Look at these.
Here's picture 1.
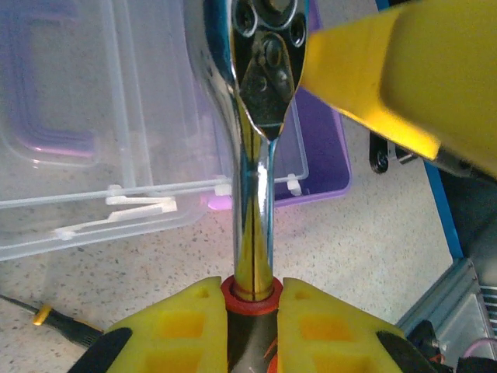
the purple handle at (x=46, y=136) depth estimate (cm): 23
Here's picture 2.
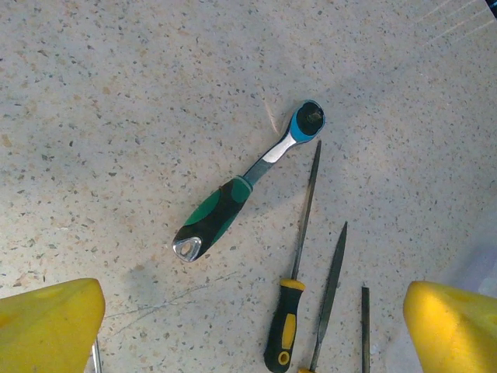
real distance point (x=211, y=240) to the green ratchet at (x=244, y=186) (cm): 4
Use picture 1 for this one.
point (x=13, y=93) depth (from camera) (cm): 23
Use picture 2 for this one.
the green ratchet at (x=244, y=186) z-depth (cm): 20
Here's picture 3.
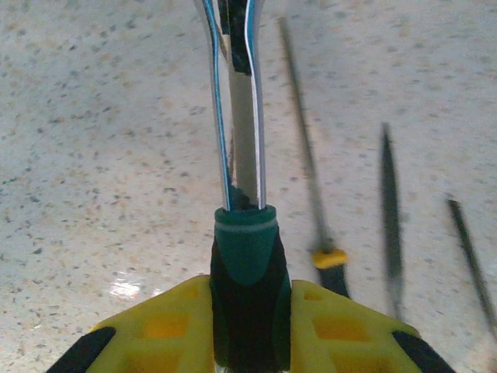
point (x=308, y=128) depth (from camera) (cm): 15
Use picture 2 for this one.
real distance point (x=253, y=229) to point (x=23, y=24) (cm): 19
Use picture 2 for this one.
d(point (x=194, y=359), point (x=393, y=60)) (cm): 31
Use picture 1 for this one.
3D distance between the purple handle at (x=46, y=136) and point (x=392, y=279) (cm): 48
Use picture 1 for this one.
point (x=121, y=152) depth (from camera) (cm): 26
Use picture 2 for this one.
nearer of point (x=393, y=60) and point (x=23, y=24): point (x=23, y=24)
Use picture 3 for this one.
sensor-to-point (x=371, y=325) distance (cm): 7
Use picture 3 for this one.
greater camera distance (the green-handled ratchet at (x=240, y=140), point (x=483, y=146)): point (x=483, y=146)
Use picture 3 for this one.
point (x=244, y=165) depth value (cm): 7
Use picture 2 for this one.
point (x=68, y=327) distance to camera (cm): 8
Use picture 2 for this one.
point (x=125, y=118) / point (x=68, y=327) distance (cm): 14
